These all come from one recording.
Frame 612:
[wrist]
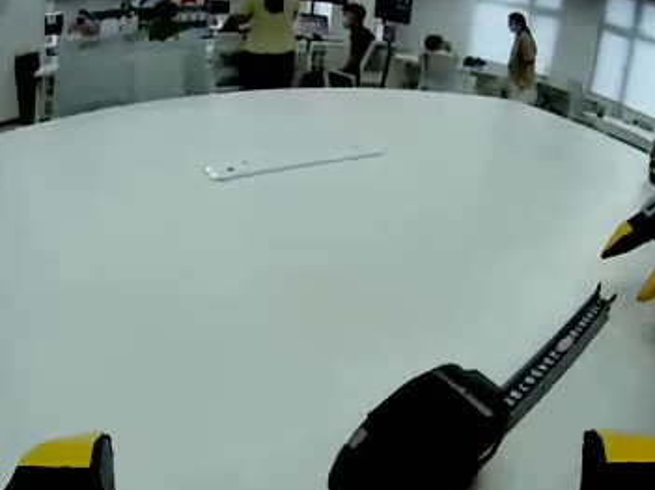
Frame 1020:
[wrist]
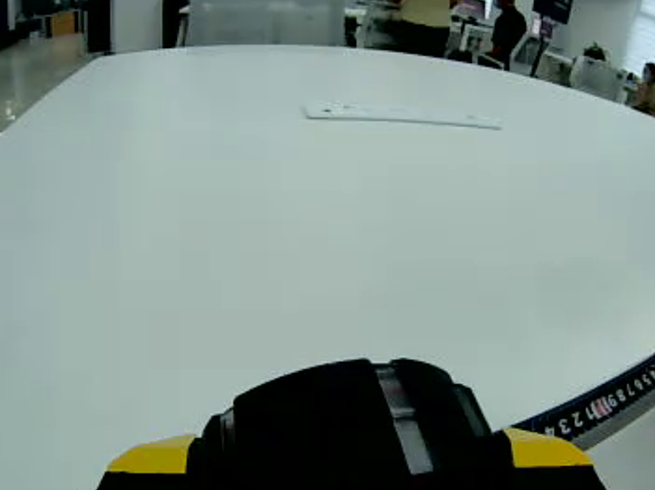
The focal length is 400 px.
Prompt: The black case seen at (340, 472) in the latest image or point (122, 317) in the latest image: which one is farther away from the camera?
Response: Point (122, 317) in the latest image.

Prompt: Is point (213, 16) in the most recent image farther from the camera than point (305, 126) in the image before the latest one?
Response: Yes.

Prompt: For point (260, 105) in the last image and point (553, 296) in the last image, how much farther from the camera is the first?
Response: Approximately 26.0 cm.

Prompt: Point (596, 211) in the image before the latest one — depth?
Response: Approximately 56.7 cm.

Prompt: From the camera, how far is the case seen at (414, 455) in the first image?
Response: Approximately 13.0 cm.

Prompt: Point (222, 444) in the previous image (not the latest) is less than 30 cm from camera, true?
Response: Yes.

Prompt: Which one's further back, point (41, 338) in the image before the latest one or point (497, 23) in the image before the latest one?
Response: Point (497, 23) in the image before the latest one.

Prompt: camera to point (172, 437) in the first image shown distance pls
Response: Approximately 19.8 cm.

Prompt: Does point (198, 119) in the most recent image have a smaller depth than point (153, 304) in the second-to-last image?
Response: No.

